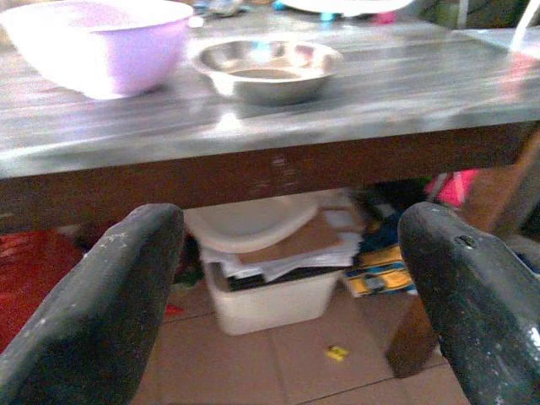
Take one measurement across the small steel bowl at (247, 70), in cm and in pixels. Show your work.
Real span ≈ 12.0 cm
Opposite edges: (194, 67), (330, 76)
Apparent span = sqrt((330 - 194)^2 + (76 - 67)^2) = 136 px
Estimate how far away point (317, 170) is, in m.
0.357
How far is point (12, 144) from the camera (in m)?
0.242
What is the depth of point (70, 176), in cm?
29.0
